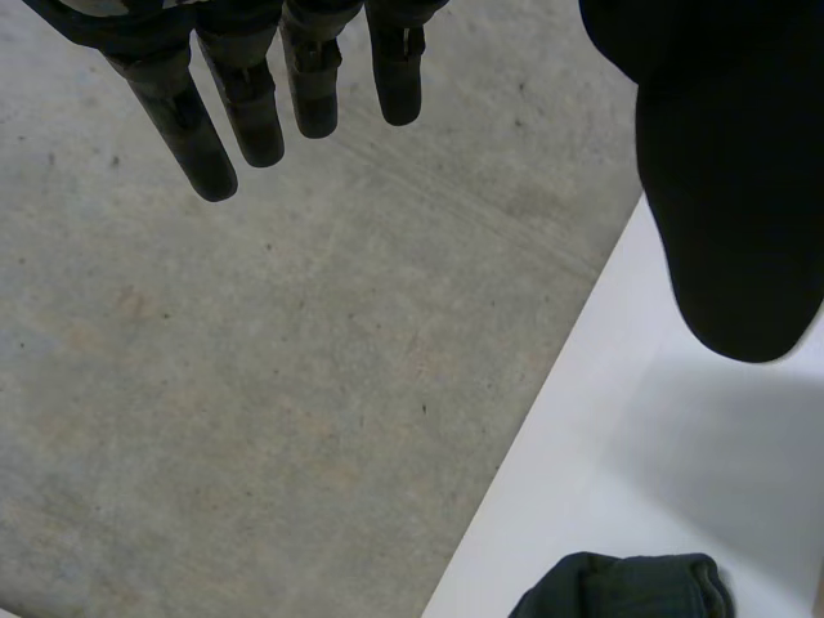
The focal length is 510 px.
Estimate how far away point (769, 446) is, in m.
0.227
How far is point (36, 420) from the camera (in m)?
0.495
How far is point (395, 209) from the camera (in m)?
0.518
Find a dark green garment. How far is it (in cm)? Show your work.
Pixel: (623, 585)
Endpoints: (534, 584), (725, 584)
Apparent size = 725 - 534 = 191 px
Physical size ≈ 8.9 cm
Depth = focal length * physical size / apparent size = 510 * 8.9 / 191 = 23.8 cm
